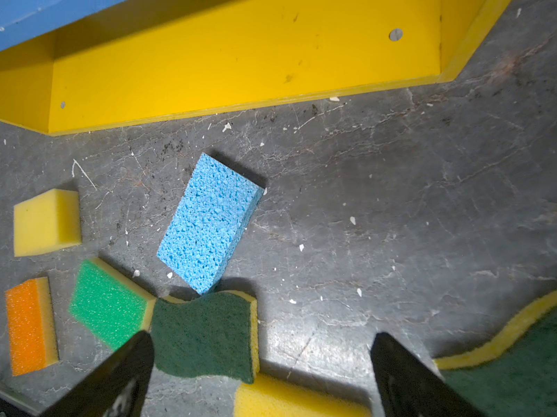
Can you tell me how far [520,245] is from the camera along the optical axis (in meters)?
0.17

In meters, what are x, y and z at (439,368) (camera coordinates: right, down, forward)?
(0.112, 0.105, 0.172)

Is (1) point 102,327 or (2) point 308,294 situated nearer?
(2) point 308,294

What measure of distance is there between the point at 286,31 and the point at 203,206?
0.18 meters

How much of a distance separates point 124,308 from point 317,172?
252 mm

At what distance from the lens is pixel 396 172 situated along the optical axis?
20.0cm

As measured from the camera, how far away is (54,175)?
33.6 centimetres

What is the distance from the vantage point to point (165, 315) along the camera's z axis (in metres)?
0.23

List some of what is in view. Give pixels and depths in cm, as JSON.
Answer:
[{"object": "dark-green scourer", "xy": [204, 336], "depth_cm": 21.5}]

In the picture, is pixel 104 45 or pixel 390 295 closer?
pixel 390 295

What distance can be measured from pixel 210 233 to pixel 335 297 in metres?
0.13

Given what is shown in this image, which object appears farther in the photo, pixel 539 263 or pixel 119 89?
pixel 119 89

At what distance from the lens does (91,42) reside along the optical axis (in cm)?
30.6

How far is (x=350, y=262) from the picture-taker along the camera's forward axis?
206 millimetres

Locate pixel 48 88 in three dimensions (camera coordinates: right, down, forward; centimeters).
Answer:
(-34.3, -16.9, 32.6)

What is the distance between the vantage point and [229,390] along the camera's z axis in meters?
0.23

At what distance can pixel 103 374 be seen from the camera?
0.06 m

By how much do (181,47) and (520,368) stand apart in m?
0.38
